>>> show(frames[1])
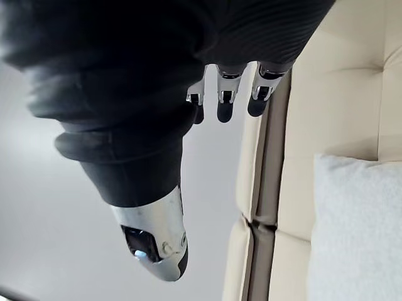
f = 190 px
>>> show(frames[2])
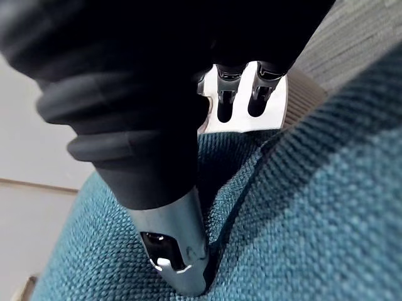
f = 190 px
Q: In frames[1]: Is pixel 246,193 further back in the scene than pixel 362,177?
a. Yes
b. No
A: a
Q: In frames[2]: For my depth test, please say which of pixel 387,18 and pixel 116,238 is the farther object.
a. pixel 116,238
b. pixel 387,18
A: b
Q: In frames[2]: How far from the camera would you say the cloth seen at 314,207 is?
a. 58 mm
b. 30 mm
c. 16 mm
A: a
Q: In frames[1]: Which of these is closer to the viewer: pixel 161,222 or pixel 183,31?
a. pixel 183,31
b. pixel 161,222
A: a
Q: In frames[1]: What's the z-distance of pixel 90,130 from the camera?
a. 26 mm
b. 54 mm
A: b
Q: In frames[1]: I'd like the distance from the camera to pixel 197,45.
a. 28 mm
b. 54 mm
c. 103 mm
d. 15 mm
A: b
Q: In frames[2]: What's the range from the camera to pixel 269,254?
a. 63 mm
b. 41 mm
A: a
